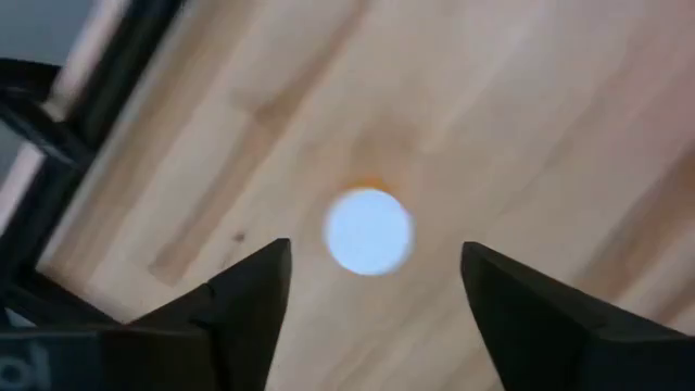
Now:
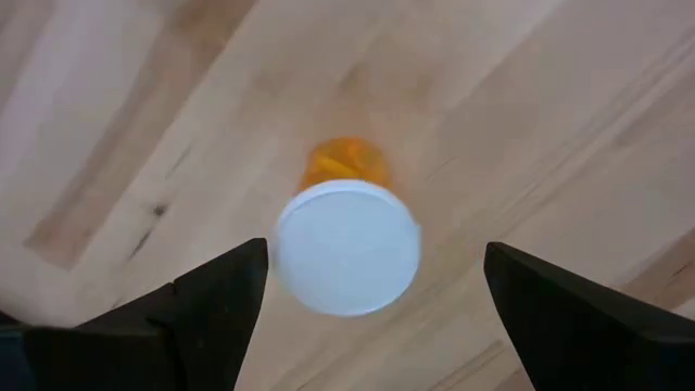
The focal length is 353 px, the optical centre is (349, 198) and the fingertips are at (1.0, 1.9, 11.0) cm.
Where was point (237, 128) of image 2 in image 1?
[293, 177]
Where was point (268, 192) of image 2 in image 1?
[313, 222]
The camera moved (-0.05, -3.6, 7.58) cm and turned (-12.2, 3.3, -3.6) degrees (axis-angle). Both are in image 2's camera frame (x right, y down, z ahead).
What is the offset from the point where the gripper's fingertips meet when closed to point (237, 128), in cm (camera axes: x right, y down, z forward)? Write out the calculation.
In image 1: (293, 177)
Lens distortion: small
Without the rotation = (293, 177) rotated by (12.2, -3.3, 3.6) degrees = (273, 94)
Shift in x = 273 − 237 = 36 px
Pixels from centre = 273 − 349 = -76 px
Depth = (focal length × move right − pixels from centre × move ahead) / shift = (353 × (-0.05) − (-76) × 7.58) / 36 = (-17.65 − (-576.08)) / 36 = 558.43 / 36 = 15.5 cm
Right of the camera = (x − centre x) × depth / focal length = (237 − 349) × 15.5 / 353 = -4.9 cm
Down from the camera = (y − centre y) × depth / focal length = (128 − 198) × 15.5 / 353 = -3.1 cm
Offset = (right, down, depth) − fingertips = (-4.9, -3.1, 15.5) − (1.0, 1.9, 11.0) = (-5.9, -5.0, 4.5) cm
Would closing now pinch that exact spot? no
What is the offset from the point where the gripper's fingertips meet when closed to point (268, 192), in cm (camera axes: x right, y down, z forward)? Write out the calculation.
In image 1: (313, 222)
Lens distortion: small
Without the rotation = (313, 222) rotated by (12.2, -3.3, 3.6) degrees = (293, 143)
Shift in y = 143 − 192 = -49 px
Pixels from centre = 143 − 198 = -55 px
Depth = (focal length × move down − pixels from centre × move ahead) / shift = (353 × (-3.6) − (-55) × 7.58) / (-49) = (-1270.8 − (-416.9)) / (-49) = -853.9 / (-49) = 17.4 cm
Right of the camera = (x − centre x) × depth / focal length = (268 − 349) × 17.4 / 353 = -4.0 cm
Down from the camera = (y − centre y) × depth / focal length = (192 − 198) × 17.4 / 353 = -0.3 cm
Offset = (right, down, depth) − fingertips = (-4.0, -0.3, 17.4) − (1.0, 1.9, 11.0) = (-5.0, -2.2, 6.4) cm
Would closing now pinch that exact spot? no
